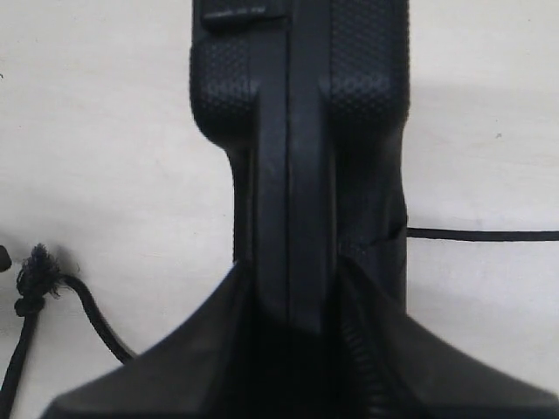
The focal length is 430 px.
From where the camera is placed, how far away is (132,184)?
352 mm

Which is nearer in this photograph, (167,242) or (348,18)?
(348,18)

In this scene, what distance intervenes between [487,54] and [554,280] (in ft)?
0.523

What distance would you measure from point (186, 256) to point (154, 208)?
4.7 cm

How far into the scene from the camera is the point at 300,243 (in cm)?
9.9

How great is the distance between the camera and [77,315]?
350 mm

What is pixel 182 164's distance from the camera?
34.4 cm

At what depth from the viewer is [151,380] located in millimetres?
61

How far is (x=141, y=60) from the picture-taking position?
360 millimetres

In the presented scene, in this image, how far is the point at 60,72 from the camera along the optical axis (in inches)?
14.80

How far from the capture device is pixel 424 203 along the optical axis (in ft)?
0.999

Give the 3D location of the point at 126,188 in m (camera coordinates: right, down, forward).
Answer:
(-0.124, -0.003, 0.353)

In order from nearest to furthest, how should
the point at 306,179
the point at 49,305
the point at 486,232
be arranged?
1. the point at 306,179
2. the point at 486,232
3. the point at 49,305

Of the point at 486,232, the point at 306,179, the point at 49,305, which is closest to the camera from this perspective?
the point at 306,179

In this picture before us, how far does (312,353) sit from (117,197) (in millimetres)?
293

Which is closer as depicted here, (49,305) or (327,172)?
(327,172)

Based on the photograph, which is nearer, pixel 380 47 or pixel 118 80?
pixel 380 47

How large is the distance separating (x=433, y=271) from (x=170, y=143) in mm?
221

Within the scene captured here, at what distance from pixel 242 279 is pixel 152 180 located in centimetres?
26.4

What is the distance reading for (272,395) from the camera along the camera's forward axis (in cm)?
9.9

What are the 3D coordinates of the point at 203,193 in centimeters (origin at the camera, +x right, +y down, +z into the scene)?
(-5.9, 0.1, 33.8)

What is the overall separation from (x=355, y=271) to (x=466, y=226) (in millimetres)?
221

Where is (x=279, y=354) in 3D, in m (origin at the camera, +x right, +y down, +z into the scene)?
(0.000, 0.037, 0.098)
